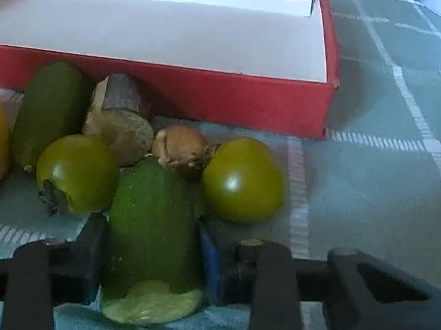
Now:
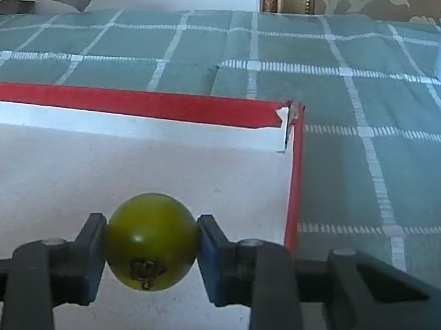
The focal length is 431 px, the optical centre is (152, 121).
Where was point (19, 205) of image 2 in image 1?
[117, 34]
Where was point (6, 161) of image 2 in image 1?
[95, 13]
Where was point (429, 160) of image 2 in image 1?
[415, 39]
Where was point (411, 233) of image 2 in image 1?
[406, 69]
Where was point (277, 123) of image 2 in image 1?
out of view
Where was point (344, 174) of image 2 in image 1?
[354, 36]
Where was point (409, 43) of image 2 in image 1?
out of view
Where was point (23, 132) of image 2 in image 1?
out of view
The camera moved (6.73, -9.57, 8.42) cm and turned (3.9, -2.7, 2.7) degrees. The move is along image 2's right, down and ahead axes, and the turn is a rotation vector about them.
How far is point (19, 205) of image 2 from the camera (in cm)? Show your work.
Match in image 1: (117, 34)
Lens distortion: too large to triangulate
Depth by eye ≈ 25.0 cm
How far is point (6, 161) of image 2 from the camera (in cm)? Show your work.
Match in image 1: (95, 13)
Lens distortion: too large to triangulate
Depth by eye ≈ 28.9 cm
